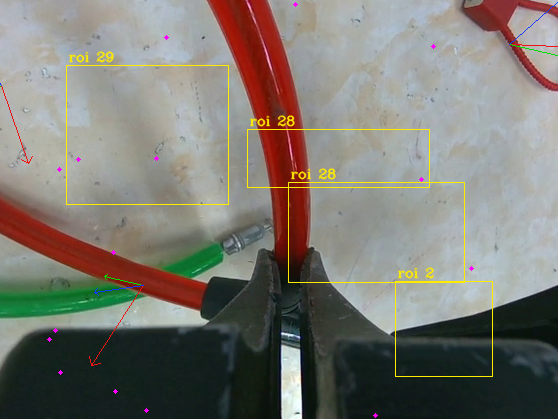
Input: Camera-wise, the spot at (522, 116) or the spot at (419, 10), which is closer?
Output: spot at (419, 10)
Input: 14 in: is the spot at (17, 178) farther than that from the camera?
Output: No
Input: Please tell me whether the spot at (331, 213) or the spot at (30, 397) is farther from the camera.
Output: spot at (331, 213)
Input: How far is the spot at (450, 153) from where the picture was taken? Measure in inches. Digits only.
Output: 10.9
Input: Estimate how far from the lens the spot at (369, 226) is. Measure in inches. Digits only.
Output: 10.2
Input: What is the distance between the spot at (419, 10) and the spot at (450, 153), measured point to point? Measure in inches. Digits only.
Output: 4.0
